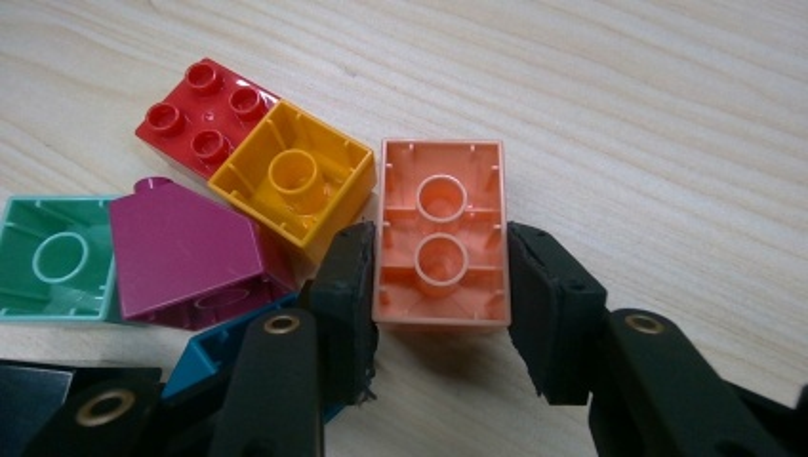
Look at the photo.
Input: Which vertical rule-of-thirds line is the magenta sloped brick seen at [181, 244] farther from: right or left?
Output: right
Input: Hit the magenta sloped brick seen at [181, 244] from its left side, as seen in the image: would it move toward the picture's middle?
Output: yes
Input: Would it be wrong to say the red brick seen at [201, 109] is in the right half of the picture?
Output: yes
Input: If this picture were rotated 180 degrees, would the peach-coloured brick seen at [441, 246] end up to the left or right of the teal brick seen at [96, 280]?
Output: left
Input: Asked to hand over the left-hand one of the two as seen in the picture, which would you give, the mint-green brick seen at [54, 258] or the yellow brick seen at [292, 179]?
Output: the mint-green brick
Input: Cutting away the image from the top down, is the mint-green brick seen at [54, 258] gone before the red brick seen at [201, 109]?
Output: no
